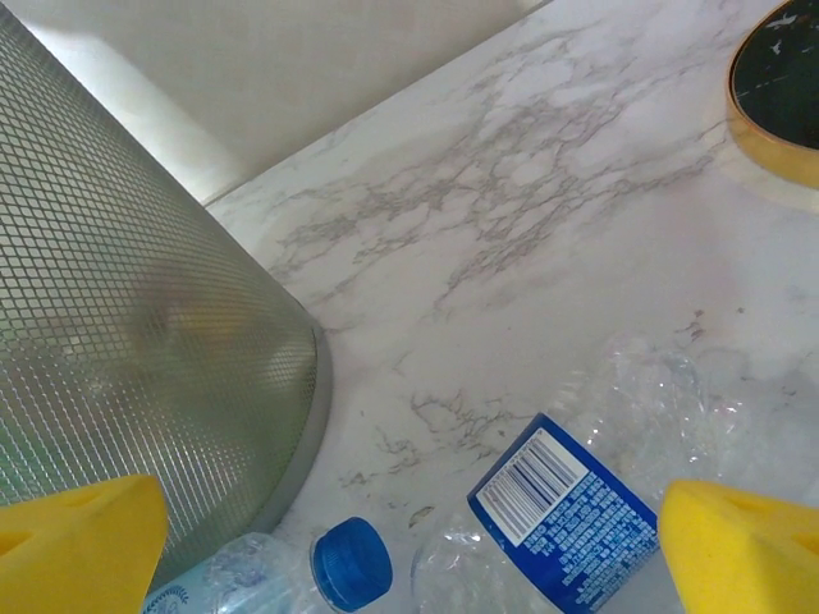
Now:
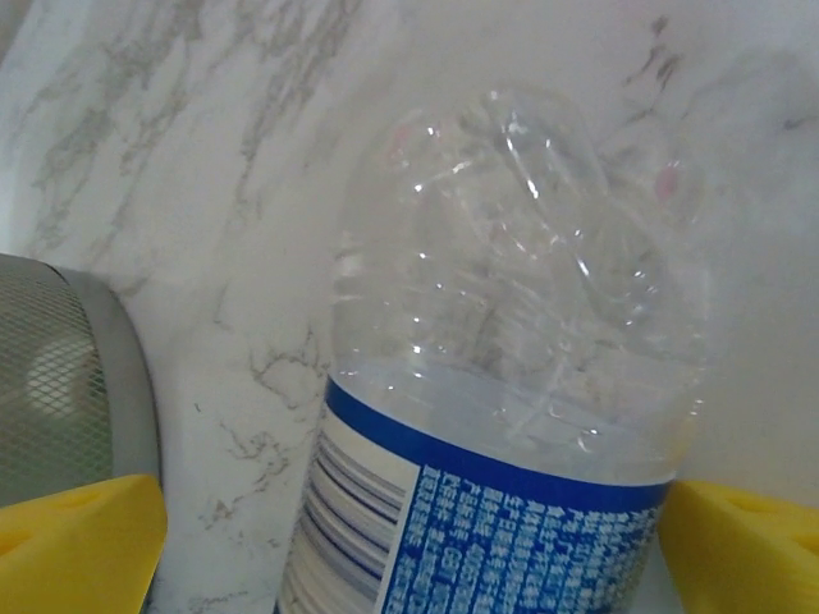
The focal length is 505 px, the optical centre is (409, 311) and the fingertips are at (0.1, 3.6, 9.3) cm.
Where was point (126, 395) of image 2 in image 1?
[320, 389]
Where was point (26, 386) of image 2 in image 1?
[268, 361]
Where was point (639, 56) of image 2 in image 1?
[684, 323]
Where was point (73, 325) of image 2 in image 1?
[306, 337]
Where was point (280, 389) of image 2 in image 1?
[428, 419]
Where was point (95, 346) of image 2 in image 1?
[316, 353]
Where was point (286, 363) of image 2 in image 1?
[437, 406]
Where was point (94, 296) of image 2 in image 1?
[315, 325]
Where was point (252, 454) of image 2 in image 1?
[394, 451]
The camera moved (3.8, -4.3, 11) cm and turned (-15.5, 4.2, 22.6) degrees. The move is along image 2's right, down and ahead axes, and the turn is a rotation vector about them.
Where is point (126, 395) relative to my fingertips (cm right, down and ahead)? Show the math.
In image 1: (320, 389)
Lens distortion: small
With the camera's turn undone = (320, 389) rotated by (15.5, -4.2, -22.6) degrees = (294, 291)
Shift in x = 294 - 126 = 168 px
Pixels from centre = 294 - 409 = -115 px
Depth = (focal length · move right - pixels from centre · move ahead) / shift = (505 · 3.8 - (-115) · 11) / 168 = (1919 - (-1265)) / 168 = 3184 / 168 = 19.0 cm
Right of the camera = (x - centre x) · depth / focal length = (126 - 409) · 19.0 / 505 = -10.6 cm
Down from the camera = (y - centre y) · depth / focal length = (395 - 311) · 19.0 / 505 = 3.2 cm
Offset = (right, down, depth) - fingertips = (-10.6, 3.2, 19.0) - (0.1, 3.6, 9.3) = (-10.7, -0.4, 9.7) cm
Between the fingers? no
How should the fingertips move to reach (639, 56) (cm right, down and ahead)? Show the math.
In image 1: (684, 323)
Lens distortion: small, but the point shifts too little to triangulate reliably
Depth ≈ 11.0 cm
Right of the camera = (x - centre x) · depth / focal length = (639 - 409) · 11.0 / 505 = 5.0 cm
Down from the camera = (y - centre y) · depth / focal length = (56 - 311) · 11.0 / 505 = -5.6 cm
Offset = (right, down, depth) - fingertips = (5.0, -5.6, 11.0) - (0.1, 3.6, 9.3) = (4.9, -9.2, 1.7) cm
Between the fingers? no
